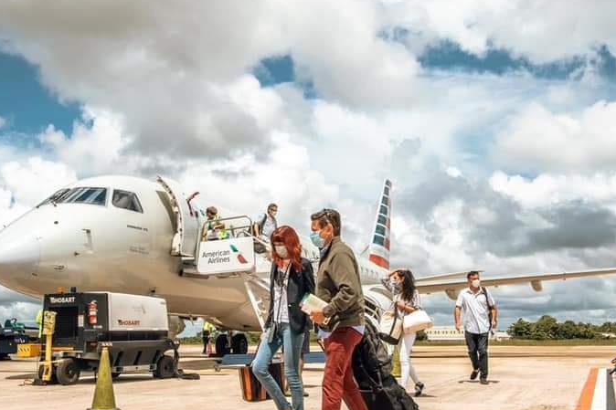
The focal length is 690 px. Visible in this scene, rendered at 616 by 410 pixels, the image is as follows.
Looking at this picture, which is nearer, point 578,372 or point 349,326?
point 349,326

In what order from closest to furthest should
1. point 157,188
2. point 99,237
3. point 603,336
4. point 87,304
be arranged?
point 87,304 → point 99,237 → point 157,188 → point 603,336

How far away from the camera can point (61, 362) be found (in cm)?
1117

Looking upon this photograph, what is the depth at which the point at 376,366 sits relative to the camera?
548cm

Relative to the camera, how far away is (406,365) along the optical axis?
8689 millimetres

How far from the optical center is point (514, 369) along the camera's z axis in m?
15.8

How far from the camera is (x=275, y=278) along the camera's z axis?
6084mm

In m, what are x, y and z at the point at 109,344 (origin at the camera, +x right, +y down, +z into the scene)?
(-3.25, 2.29, 11.13)

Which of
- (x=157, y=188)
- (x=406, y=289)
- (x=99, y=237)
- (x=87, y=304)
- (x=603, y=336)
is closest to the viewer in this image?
(x=406, y=289)

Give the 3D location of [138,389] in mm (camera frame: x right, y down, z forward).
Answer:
(-2580, 2813, 10348)

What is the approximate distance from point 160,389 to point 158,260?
16.5 feet

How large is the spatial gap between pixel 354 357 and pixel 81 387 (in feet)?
22.5

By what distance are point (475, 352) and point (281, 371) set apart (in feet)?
17.9

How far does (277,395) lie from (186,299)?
1125 centimetres

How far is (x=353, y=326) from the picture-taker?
5160 millimetres

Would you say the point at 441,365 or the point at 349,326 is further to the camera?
the point at 441,365

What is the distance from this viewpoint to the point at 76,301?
11372 mm

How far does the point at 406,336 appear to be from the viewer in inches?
348

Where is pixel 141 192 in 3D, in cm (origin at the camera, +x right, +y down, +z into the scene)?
(-365, -28, 1499)

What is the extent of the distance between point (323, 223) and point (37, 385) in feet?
25.3

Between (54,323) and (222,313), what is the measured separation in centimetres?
874

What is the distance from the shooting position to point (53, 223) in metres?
12.9

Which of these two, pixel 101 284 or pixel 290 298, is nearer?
pixel 290 298
